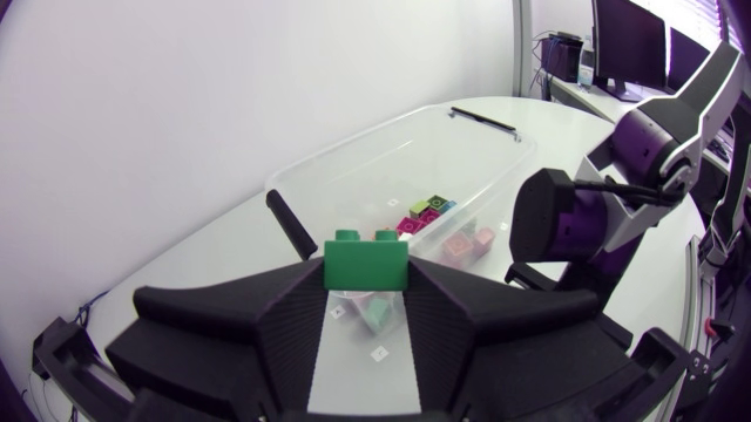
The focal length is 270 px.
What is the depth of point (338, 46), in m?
0.588
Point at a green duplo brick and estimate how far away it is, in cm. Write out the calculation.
Pixel: (364, 264)
Opposite edges: (324, 260), (406, 260)
Span in pixels = 406 − 324 = 82 px
Physical span ≈ 3.0 cm
Distance from the camera = focal length × physical span ÷ span in pixels = 270 × 3.0 ÷ 82 = 9.9 cm
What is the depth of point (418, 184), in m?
0.425
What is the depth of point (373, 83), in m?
0.703
